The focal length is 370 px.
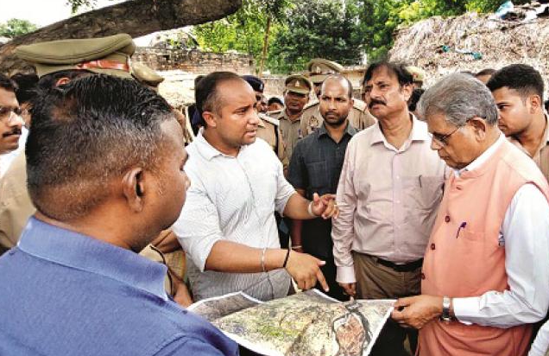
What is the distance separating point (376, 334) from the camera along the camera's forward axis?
1622mm

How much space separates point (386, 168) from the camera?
251 centimetres

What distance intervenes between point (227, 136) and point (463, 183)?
1223mm

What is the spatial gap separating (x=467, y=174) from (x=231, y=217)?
3.95 ft

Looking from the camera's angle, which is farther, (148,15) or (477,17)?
(477,17)

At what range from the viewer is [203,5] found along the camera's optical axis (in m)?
5.28

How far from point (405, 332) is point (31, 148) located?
261 cm

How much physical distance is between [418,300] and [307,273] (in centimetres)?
54

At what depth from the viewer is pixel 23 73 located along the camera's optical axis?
213 inches

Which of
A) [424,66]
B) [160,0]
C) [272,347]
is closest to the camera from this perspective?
[272,347]

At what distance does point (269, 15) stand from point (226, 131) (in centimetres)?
630

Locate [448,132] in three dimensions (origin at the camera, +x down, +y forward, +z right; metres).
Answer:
(-0.21, 1.72, 0.80)

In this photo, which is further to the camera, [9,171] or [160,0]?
[160,0]

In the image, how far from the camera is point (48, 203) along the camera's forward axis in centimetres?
75

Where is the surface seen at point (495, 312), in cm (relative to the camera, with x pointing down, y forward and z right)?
(57, 160, 95)

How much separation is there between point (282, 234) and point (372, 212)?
5.30 feet

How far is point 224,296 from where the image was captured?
5.94 ft

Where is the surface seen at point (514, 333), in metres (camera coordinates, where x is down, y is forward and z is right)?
(0.71, 1.72, 1.10)

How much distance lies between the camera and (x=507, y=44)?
9.30 m

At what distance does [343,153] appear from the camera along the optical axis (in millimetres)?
3284

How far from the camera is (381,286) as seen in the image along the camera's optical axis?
2609 millimetres

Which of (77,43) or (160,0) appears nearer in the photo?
(77,43)

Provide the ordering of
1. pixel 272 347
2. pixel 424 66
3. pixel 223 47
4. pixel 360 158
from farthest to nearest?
1. pixel 223 47
2. pixel 424 66
3. pixel 360 158
4. pixel 272 347
